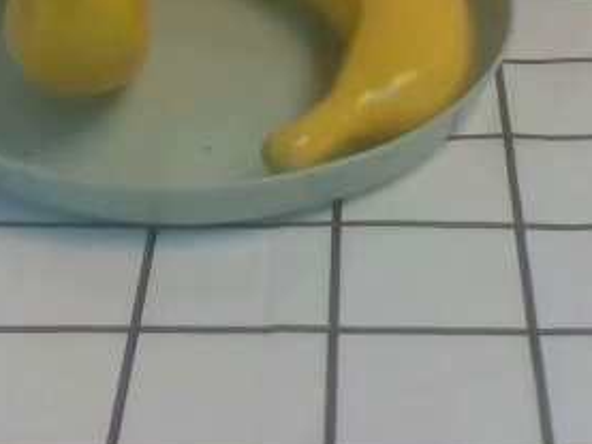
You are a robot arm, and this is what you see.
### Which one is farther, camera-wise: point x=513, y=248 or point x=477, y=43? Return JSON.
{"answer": "point x=477, y=43"}

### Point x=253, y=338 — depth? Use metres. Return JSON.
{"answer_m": 0.316}

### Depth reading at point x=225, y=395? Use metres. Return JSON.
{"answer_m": 0.301}

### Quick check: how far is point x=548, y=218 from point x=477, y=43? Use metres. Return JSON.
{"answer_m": 0.072}

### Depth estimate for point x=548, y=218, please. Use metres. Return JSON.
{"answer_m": 0.350}

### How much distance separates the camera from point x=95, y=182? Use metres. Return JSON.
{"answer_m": 0.335}

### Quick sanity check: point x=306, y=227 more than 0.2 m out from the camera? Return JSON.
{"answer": true}

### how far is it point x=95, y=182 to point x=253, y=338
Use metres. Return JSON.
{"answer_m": 0.059}

